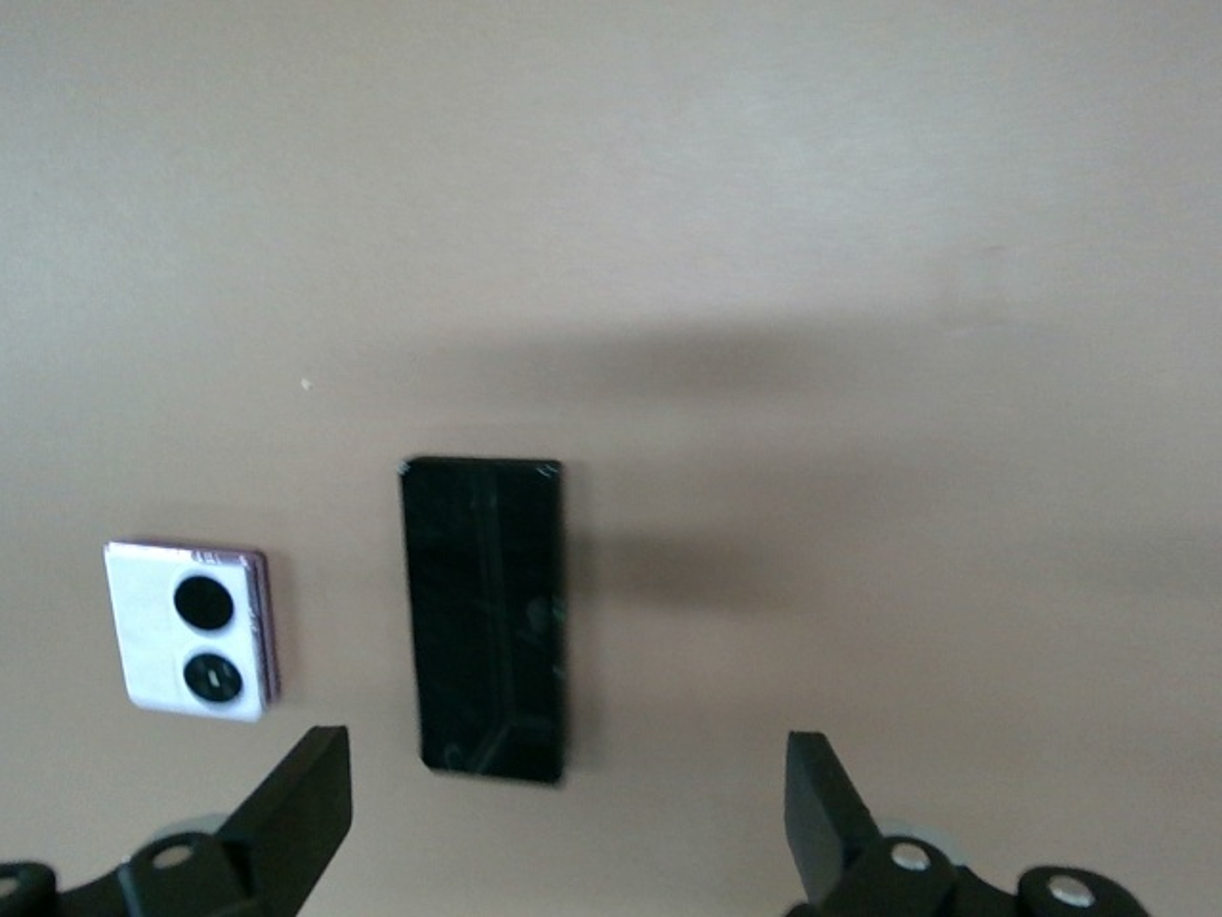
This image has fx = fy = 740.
Give me the width of the lavender-white phone, please.
[A] 354 millimeters [B] 78 millimeters [C] 166 millimeters [D] 753 millimeters
B

open gripper how much for the slab?
[A] 72 millimeters [B] 43 millimeters [C] 26 millimeters [D] 16 millimeters
A

Tell me how far into the scene the slab sits, measured from the camera.
[A] 331 millimeters [B] 968 millimeters [C] 566 millimeters [D] 193 millimeters
A

Guess how far the lavender-white phone is from the lens.
[A] 352 millimeters [B] 520 millimeters
A

